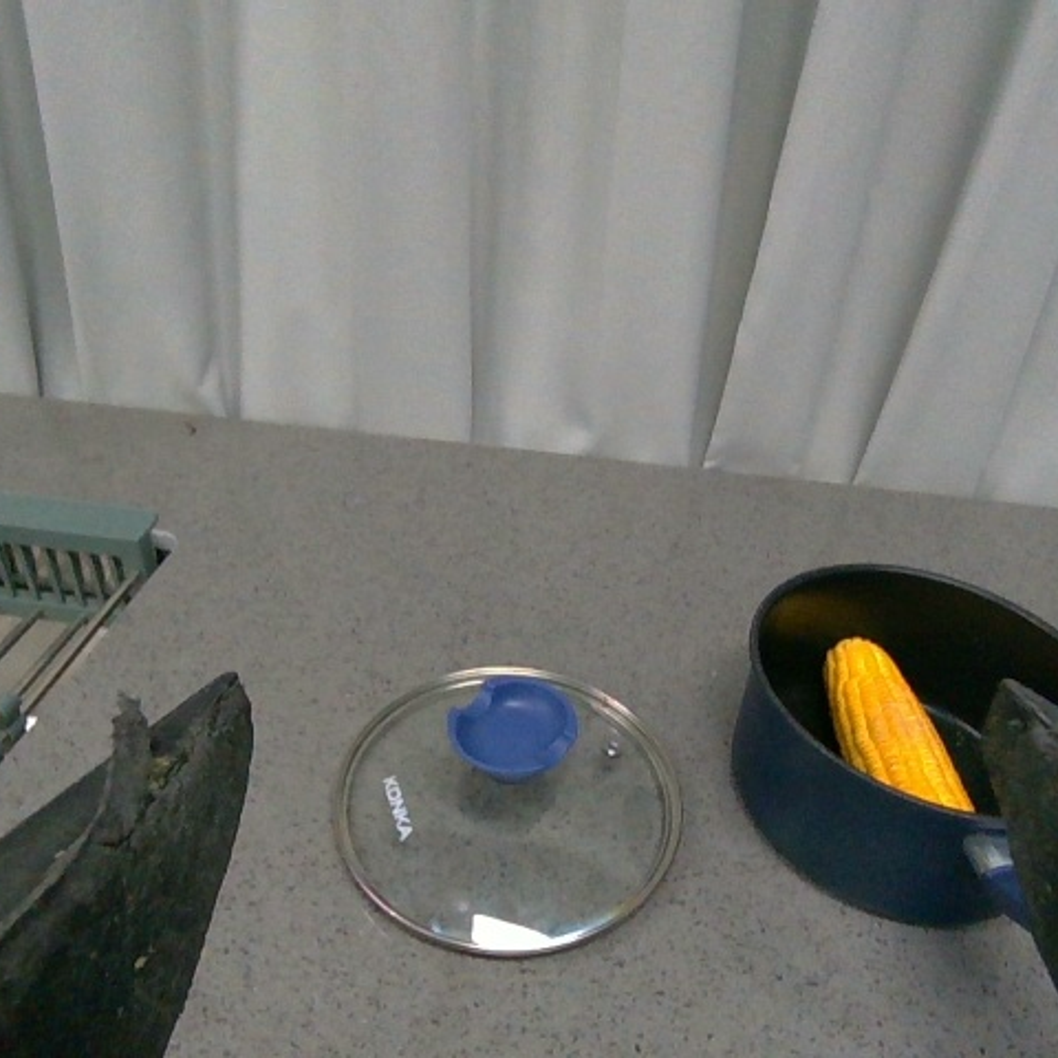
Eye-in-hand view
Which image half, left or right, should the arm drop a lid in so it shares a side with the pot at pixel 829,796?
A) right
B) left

A)

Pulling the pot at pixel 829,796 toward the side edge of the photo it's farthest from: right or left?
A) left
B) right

A)

